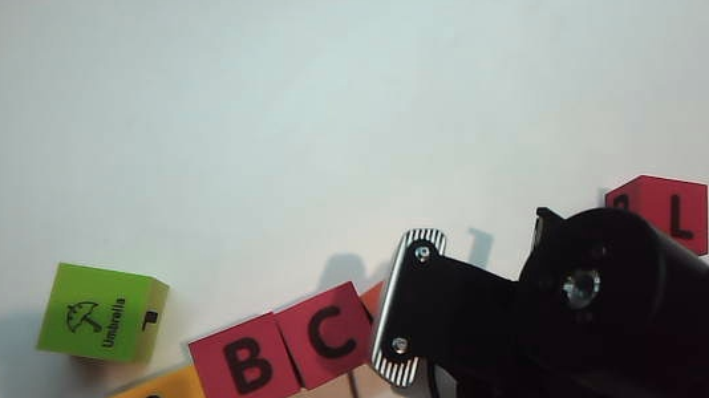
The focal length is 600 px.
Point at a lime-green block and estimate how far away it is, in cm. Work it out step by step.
Position in the image: (102, 313)
Endpoints: (95, 357), (110, 271)
Apparent size = √((110 − 95)² + (357 − 271)²) = 87 px
True size ≈ 4.9 cm
Distance = focal length × true size / apparent size = 600 × 4.9 / 87 = 33.8 cm
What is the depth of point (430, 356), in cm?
28.1
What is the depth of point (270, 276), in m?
0.414
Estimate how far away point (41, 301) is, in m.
0.388
